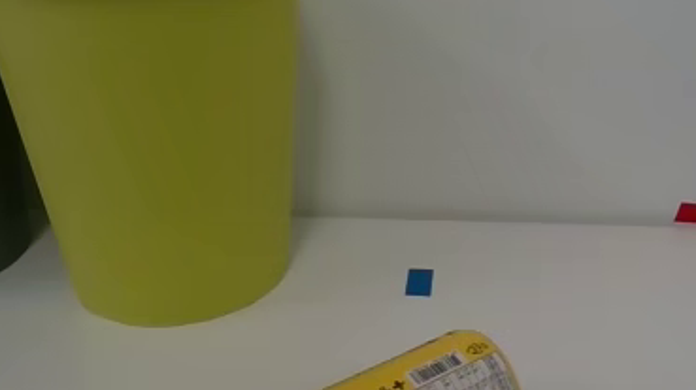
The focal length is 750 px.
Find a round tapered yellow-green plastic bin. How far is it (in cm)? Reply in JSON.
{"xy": [157, 119], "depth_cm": 42.5}
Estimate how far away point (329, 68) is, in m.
0.601
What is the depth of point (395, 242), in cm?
61.3
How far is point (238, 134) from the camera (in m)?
0.461
